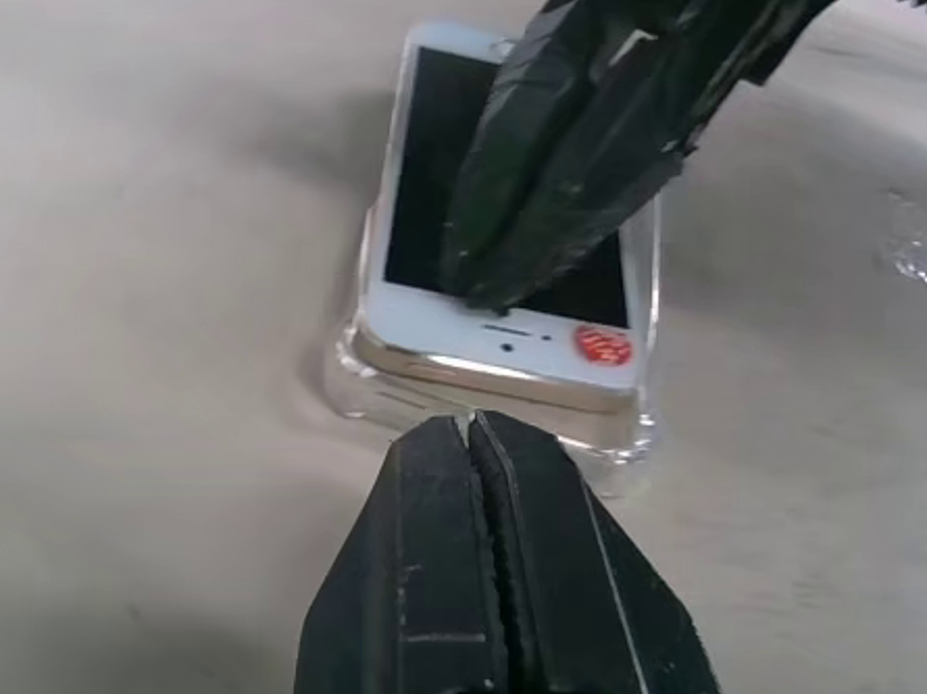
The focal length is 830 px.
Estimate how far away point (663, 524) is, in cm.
14.0
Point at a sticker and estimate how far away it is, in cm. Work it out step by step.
Position in the image: (605, 344)
Opposite edges: (575, 345), (632, 345)
Size in the image = 632 − 575 = 57 px
Real size ≈ 1.1 cm
Distance from the camera = focal length × real size / size in the image = 830 × 1.1 / 57 = 16.0 cm
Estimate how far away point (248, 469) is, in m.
0.134
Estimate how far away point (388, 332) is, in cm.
14.6
